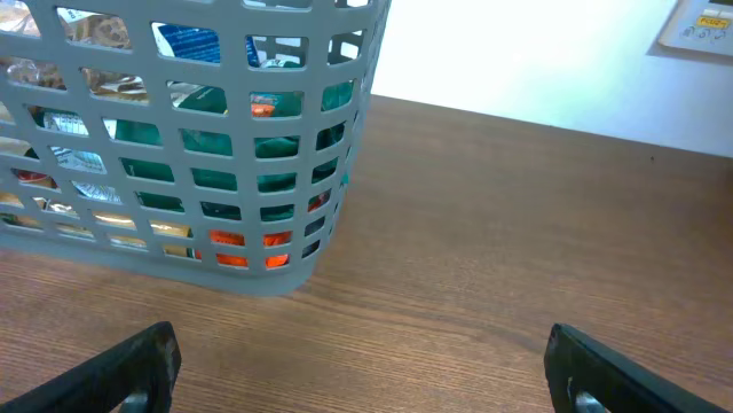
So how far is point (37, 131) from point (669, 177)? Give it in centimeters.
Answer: 66.7 cm
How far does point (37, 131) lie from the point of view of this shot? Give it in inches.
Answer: 7.1 in
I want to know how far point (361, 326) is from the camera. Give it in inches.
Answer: 10.7 in
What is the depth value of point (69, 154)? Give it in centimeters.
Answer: 19.2 cm
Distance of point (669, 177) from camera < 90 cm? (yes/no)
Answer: Yes
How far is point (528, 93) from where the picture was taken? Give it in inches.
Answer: 22.5 in
